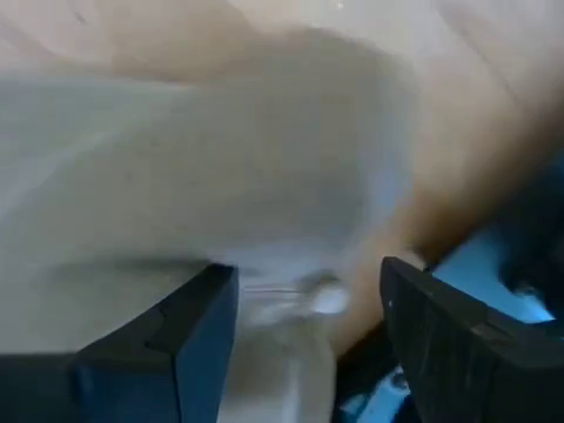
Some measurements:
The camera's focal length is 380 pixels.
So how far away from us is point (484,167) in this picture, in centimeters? Depth: 16.3 cm.
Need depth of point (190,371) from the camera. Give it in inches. I'd say 2.5 in.
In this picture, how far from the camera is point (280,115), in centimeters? The depth is 13.7 cm.
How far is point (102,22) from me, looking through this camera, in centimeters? Roughly 12.0 cm.
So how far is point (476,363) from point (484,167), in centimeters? Looks like 12.0 cm.
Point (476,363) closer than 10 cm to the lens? yes
